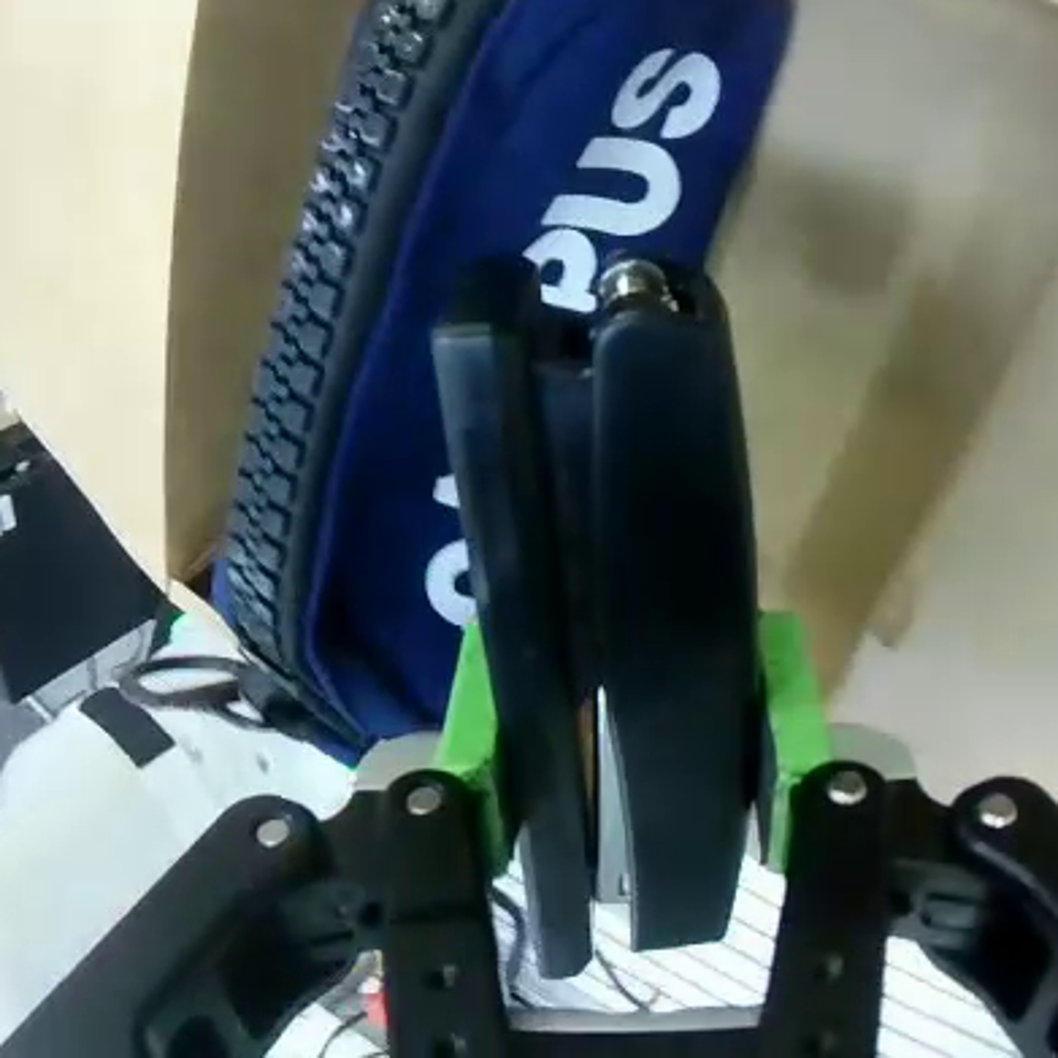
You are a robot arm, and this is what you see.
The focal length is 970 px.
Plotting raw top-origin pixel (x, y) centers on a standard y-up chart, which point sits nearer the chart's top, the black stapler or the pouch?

the black stapler

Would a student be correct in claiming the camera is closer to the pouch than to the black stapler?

no

